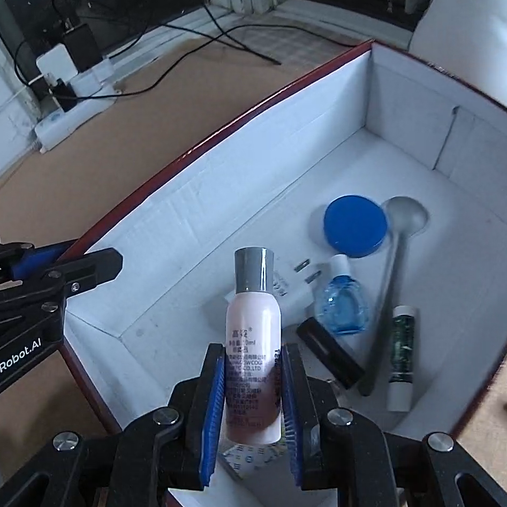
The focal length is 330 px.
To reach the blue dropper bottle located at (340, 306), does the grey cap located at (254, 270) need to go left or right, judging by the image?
right
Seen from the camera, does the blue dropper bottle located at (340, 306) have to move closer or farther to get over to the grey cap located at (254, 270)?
closer
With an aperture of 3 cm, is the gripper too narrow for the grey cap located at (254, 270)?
no
